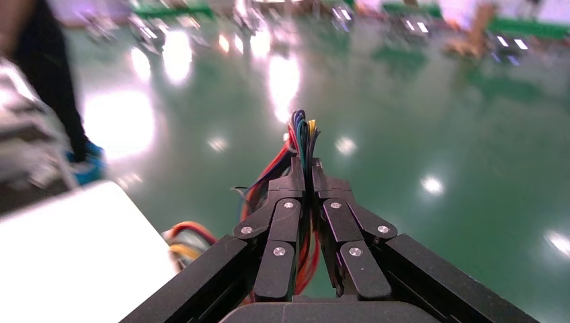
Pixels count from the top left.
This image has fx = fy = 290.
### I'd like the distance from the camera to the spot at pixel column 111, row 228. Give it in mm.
around 771 mm

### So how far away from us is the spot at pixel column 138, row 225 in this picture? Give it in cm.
around 78.7 cm

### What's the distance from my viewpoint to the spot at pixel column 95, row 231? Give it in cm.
around 76.0 cm

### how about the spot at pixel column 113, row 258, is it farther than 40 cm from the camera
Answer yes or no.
yes

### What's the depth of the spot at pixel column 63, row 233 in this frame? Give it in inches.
around 29.6 in

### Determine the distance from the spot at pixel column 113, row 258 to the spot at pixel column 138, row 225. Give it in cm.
around 10.9 cm

